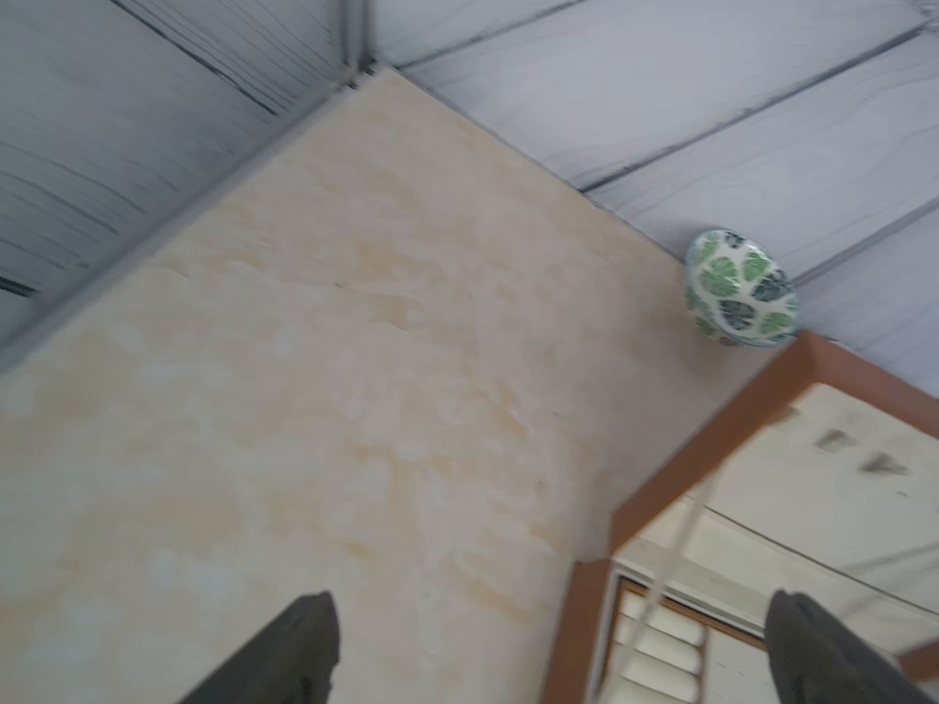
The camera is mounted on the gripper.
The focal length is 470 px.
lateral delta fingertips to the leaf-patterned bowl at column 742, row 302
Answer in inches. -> right 8.3 inches
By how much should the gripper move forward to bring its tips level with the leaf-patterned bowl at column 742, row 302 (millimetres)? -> around 383 millimetres
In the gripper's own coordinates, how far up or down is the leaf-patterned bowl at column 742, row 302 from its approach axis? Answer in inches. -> down 3.7 inches
